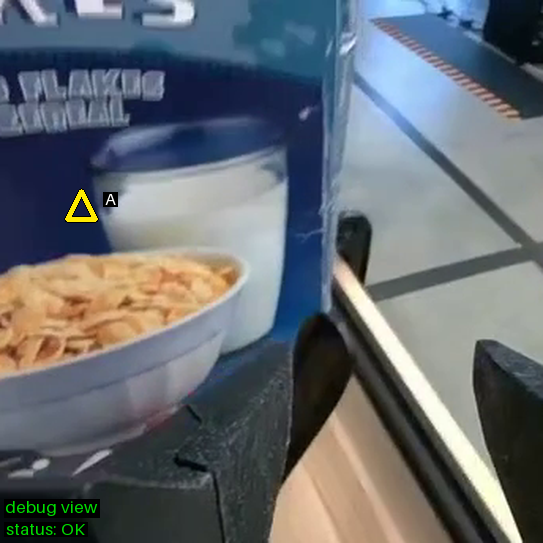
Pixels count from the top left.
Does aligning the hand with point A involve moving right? nope
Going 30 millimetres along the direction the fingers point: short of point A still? yep
